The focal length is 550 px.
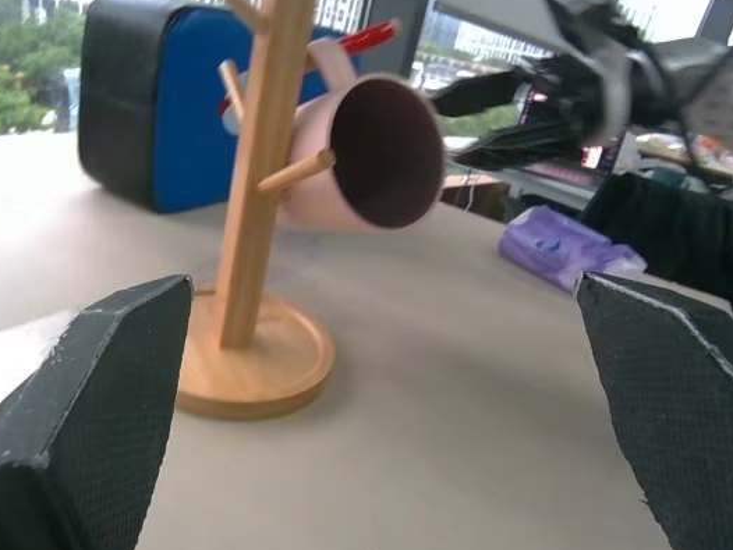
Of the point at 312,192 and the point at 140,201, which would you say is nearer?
the point at 312,192

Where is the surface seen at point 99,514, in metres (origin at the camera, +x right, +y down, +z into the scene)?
(-0.032, 0.029, 0.064)

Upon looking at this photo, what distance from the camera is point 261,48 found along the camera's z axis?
23.8cm

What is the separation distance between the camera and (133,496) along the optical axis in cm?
7.3

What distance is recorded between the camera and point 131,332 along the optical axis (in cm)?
7.3

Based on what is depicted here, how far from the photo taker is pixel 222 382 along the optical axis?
27.7 cm

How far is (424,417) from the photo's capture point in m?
0.31

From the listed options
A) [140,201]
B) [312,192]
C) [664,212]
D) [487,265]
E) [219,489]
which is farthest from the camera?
[664,212]

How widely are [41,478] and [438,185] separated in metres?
0.27

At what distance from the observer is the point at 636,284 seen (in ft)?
0.31

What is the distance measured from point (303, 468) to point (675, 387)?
0.669 ft

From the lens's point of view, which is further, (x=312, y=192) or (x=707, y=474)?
(x=312, y=192)

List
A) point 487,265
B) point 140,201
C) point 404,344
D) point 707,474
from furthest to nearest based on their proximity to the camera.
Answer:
point 487,265
point 140,201
point 404,344
point 707,474

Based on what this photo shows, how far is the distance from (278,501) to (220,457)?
0.112 ft

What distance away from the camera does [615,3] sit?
0.38m

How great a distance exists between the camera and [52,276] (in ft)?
1.13

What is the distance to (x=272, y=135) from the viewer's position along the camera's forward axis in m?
0.26

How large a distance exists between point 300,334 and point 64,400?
11.17 inches

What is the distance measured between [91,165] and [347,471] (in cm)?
39.7

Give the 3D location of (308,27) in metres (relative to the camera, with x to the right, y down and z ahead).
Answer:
(-0.026, -0.111, 0.242)

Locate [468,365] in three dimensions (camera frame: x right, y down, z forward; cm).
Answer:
(6.7, 6.0, 37.5)

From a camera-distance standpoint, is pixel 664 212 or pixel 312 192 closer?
pixel 312 192

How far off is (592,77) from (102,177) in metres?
0.42
